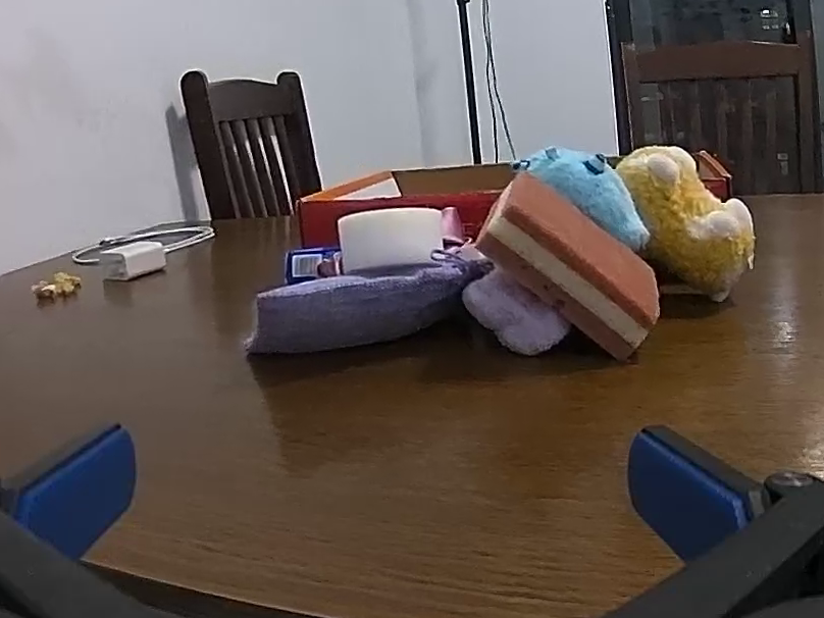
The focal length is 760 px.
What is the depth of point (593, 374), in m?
0.365
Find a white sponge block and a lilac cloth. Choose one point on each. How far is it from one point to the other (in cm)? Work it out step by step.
White sponge block: at (391, 236), depth ≈ 42.7 cm
Lilac cloth: at (521, 318), depth ≈ 39.2 cm
Difference in the image plane ≈ 8.1 cm
Depth difference = 42.7 - 39.2 = 3.5 cm
Total distance = √(difference in the image plane² + depth difference²) = √(8.1² + 3.5²) = 8.8 cm
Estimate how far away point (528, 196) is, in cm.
39.3
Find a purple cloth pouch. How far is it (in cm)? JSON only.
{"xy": [353, 313], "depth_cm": 42.0}
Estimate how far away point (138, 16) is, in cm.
112.2
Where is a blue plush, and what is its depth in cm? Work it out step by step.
Position in the image: (587, 179)
Opposite edges: (540, 151), (642, 220)
Size in the image = √((642 - 540)² + (220 - 151)²) = 123 px
Real size ≈ 7.4 cm
Distance = focal length · real size / size in the image = 760 · 7.4 / 123 = 45.7 cm
